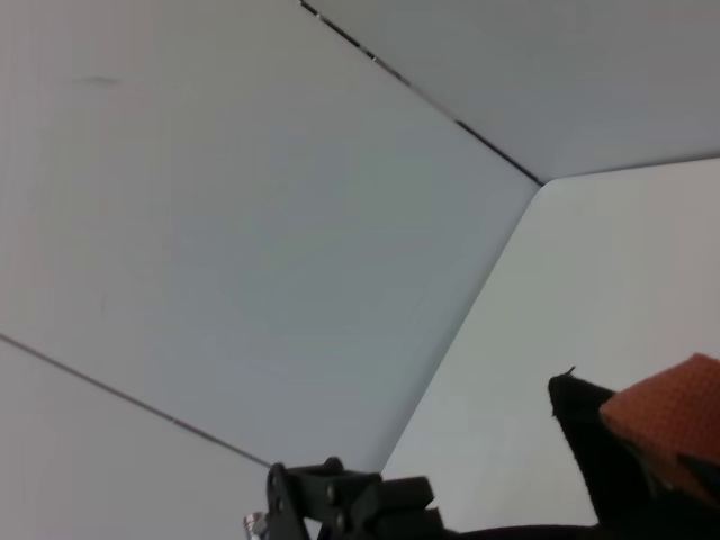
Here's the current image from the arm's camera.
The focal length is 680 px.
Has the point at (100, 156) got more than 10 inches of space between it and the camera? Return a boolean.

true

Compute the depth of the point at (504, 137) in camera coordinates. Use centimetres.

roughly 69.4 centimetres

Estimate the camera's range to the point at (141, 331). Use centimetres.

roughly 63.3 centimetres

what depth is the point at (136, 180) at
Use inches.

roughly 24.5 inches

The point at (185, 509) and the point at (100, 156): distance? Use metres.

roughly 0.340 metres

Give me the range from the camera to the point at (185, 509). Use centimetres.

roughly 66.1 centimetres

